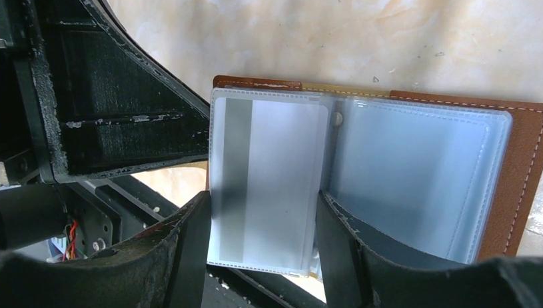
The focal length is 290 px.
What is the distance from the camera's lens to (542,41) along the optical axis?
10.8 cm

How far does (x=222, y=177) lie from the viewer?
14.4 centimetres

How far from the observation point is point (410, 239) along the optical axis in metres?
0.134

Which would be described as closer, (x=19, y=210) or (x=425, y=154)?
(x=425, y=154)

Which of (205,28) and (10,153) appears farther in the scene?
(205,28)

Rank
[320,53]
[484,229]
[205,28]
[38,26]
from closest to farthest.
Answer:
[38,26] → [484,229] → [320,53] → [205,28]

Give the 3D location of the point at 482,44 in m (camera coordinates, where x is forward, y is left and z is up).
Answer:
(0.118, -0.087, 0.045)

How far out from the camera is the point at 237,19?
0.584 feet

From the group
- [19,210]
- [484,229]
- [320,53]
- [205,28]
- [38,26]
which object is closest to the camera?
[38,26]

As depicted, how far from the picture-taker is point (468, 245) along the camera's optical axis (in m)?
0.124

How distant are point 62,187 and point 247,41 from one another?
0.904ft

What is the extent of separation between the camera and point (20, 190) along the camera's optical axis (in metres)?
0.291

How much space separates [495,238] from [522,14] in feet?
0.301

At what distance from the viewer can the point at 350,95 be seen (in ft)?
0.467

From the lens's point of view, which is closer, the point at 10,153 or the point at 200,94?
the point at 10,153

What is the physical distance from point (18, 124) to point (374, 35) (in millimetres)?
155

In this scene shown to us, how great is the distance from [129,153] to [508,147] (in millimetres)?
163

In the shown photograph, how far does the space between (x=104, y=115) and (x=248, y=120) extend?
0.206 feet

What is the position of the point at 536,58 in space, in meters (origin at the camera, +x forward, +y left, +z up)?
(0.110, -0.102, 0.037)

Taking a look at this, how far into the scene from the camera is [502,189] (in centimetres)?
11.9

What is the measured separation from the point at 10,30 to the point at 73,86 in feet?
0.091

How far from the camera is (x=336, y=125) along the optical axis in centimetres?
14.0

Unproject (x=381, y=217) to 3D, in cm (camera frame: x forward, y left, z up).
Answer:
(13.7, -5.3, -3.0)
